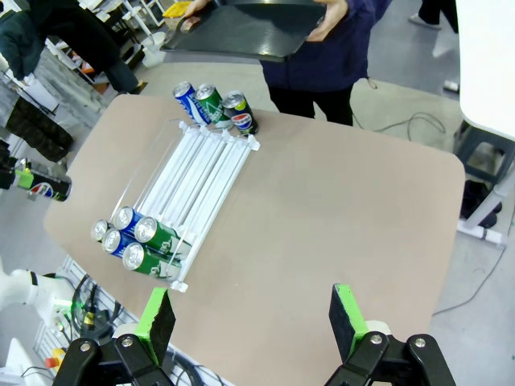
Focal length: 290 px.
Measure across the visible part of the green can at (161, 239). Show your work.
True size ≈ 5.2 cm
Endpoints: (156, 250), (168, 226)
Size in pixels = √((168 - 156)² + (250 - 226)²) = 27 px
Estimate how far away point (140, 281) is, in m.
0.642
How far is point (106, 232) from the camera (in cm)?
54.3
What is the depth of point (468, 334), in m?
1.033
